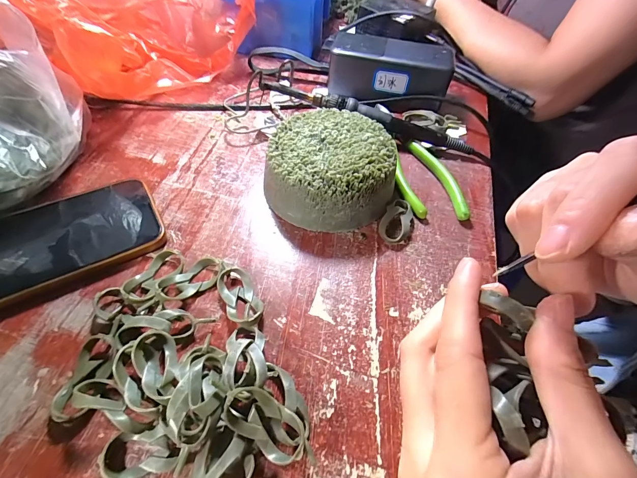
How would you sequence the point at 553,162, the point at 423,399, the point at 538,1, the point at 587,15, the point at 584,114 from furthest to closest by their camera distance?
the point at 553,162 > the point at 584,114 > the point at 538,1 > the point at 587,15 > the point at 423,399

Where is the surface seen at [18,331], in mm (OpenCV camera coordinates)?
(-184, 57, 193)

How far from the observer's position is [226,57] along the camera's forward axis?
0.364m

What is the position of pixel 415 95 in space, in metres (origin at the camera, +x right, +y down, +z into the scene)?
(0.105, -0.156, 0.343)

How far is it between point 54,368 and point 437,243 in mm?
265

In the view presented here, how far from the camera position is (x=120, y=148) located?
29.5 centimetres

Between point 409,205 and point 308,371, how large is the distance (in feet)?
0.512

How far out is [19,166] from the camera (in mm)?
217

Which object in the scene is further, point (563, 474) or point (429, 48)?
point (429, 48)

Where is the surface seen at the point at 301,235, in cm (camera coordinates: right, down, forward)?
(-1.3, -0.3, 24.8)

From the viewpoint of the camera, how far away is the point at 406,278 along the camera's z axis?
22.9 cm

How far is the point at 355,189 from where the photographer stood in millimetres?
227

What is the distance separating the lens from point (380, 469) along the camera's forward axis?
16.2 cm

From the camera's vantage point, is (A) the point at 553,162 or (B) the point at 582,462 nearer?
(B) the point at 582,462

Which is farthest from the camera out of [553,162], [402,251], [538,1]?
[553,162]

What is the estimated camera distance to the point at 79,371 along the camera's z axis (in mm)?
177

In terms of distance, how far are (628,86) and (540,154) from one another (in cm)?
12.8

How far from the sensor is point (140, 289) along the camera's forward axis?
0.700 ft

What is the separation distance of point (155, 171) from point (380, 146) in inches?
7.75

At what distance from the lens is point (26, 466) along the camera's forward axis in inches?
6.11

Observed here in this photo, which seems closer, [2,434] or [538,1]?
[2,434]

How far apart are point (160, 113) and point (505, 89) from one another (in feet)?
1.300

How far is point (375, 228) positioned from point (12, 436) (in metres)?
0.249
